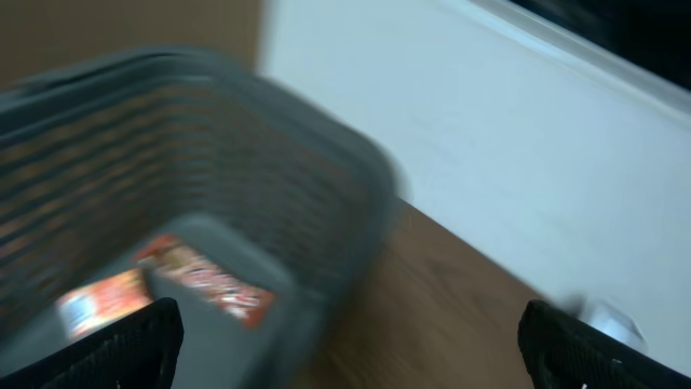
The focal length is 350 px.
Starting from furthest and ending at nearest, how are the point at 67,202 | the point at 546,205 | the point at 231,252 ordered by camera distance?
the point at 546,205 → the point at 231,252 → the point at 67,202

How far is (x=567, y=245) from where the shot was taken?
1.882 ft

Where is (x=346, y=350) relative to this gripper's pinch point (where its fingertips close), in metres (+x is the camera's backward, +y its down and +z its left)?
(-0.387, 0.181, 0.002)

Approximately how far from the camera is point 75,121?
31.3cm

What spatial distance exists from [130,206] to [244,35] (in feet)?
1.232

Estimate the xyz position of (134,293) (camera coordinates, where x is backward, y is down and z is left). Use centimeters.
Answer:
(-40.0, 11.3, 24.6)

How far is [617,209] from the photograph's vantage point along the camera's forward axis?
19.85 inches

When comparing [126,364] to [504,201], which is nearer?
[126,364]

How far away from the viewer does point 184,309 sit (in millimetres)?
429

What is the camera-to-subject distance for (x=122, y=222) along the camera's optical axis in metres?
0.422

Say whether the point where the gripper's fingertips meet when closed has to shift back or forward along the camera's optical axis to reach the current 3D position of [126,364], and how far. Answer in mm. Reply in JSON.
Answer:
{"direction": "back", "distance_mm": 18}

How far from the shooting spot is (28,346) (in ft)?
1.200

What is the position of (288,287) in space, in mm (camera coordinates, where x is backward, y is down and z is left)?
(-490, 130, 83)

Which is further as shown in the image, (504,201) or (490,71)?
(504,201)

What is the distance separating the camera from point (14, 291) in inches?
13.37

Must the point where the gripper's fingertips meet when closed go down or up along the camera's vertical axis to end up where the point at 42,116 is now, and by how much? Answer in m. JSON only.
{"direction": "up", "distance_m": 0.099}

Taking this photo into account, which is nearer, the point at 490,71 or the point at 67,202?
the point at 67,202

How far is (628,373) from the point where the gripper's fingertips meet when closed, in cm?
6.1

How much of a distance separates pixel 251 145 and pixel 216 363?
0.838 feet

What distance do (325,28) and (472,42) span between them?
25.5 cm

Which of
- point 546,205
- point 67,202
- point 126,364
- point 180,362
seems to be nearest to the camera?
point 126,364

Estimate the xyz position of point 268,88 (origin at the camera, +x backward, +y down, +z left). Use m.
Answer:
(-0.366, -0.112, 0.083)

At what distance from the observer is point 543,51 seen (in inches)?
18.22

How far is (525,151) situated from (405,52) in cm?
24.3

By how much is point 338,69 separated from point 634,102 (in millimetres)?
443

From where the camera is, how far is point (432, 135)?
0.606 meters

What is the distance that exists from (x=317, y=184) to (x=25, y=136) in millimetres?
256
